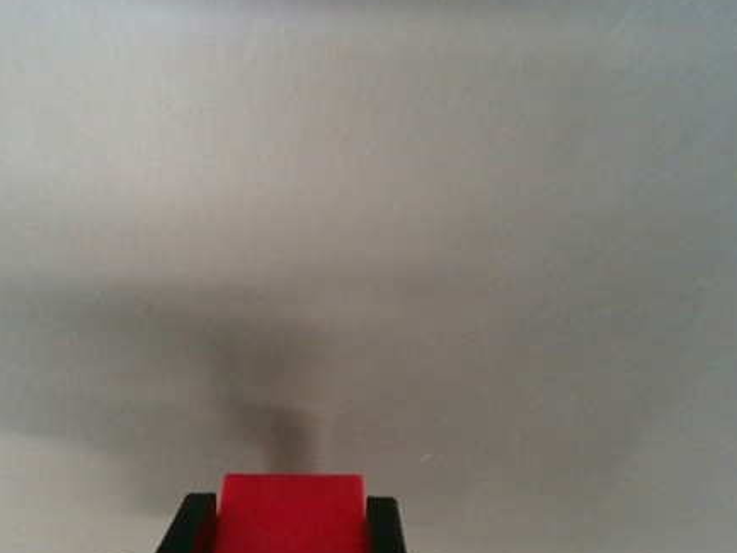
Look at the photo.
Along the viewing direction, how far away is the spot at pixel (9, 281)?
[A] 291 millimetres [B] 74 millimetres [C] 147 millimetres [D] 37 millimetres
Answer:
[C]
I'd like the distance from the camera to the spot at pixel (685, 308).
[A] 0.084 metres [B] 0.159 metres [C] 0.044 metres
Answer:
[B]
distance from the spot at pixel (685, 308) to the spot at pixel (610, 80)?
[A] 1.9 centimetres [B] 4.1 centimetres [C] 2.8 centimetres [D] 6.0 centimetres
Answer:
[D]
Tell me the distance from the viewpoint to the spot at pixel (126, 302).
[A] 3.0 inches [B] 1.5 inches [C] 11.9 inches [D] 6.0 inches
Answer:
[D]
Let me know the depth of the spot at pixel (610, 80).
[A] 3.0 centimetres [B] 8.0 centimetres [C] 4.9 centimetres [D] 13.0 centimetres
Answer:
[D]
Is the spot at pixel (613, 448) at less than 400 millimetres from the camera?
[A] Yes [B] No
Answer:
[A]
